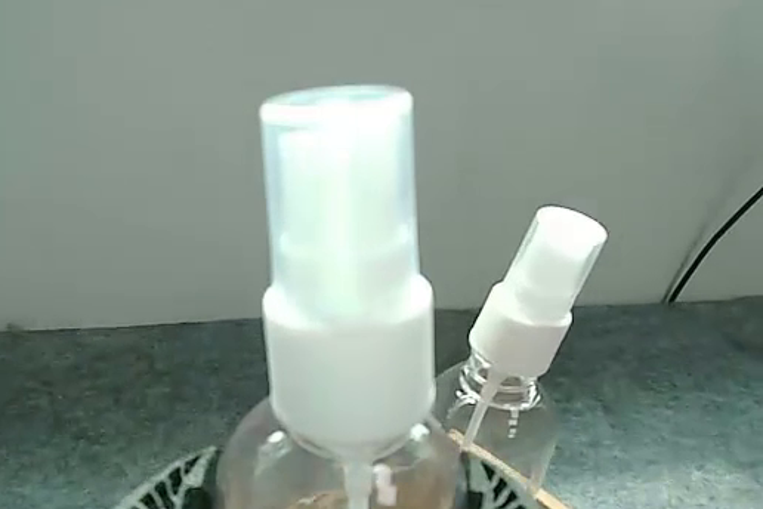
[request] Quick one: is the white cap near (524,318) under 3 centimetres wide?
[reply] Yes
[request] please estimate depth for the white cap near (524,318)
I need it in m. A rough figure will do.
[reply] 0.17
